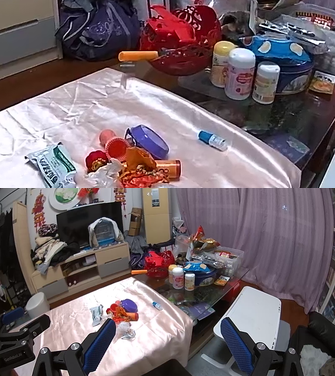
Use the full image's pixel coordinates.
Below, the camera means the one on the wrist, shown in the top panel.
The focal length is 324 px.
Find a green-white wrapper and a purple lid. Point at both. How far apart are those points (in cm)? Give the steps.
Green-white wrapper: pixel (54, 169), depth ≈ 49.0 cm
Purple lid: pixel (148, 138), depth ≈ 49.5 cm
Difference in the image plane ≈ 15.5 cm
Depth difference = 49.5 − 49.0 = 0.5 cm
Total distance = √(difference in the image plane² + depth difference²) = √(15.5² + 0.5²) = 15.5 cm
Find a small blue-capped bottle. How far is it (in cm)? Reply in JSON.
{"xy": [212, 138], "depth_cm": 54.8}
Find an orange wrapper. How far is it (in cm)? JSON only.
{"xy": [143, 175], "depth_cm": 44.4}
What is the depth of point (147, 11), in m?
1.925
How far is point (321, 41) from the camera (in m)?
0.650
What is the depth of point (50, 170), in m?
0.482
